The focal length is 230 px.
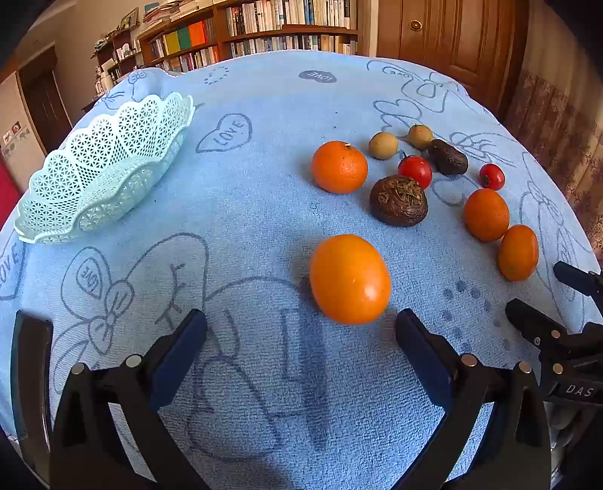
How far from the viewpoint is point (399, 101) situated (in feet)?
0.847

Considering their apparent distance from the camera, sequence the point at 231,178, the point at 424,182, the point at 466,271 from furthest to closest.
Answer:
the point at 231,178, the point at 424,182, the point at 466,271

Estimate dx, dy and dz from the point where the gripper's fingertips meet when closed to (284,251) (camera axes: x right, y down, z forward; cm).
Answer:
(-0.8, -3.2, 0.3)

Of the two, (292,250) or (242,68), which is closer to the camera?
(292,250)

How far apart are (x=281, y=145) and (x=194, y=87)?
31.2 centimetres

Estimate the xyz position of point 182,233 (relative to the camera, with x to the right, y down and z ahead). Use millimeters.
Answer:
(-79, -9, 143)

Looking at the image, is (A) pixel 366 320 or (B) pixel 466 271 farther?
(B) pixel 466 271

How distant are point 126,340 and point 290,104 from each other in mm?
287

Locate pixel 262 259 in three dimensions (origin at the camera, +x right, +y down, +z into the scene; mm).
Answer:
(-21, 7, 131)

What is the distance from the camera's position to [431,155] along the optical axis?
0.560 feet

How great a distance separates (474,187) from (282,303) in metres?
0.196

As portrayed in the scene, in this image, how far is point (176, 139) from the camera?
0.134m

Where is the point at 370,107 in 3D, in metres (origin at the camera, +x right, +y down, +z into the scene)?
(0.089, -0.175, 0.243)

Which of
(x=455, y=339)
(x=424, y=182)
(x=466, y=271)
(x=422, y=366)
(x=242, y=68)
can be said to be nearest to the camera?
(x=422, y=366)

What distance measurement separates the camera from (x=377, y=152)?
6.86 inches

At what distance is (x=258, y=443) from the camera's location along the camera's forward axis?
0.240 feet

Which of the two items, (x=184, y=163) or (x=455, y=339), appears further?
(x=184, y=163)

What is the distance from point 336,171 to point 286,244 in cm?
5.7

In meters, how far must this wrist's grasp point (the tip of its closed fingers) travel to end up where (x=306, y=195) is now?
0.076

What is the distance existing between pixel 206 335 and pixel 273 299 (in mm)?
40

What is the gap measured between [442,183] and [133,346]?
0.253 meters

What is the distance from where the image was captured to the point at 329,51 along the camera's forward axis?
859 millimetres

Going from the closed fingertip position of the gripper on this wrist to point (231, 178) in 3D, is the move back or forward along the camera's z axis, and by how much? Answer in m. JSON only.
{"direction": "forward", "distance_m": 0.042}

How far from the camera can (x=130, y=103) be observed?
0.187m

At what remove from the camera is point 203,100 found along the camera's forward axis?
28.2cm

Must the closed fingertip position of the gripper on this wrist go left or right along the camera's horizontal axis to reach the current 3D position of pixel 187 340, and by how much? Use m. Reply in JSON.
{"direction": "left", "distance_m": 0.047}

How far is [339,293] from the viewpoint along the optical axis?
0.091 m
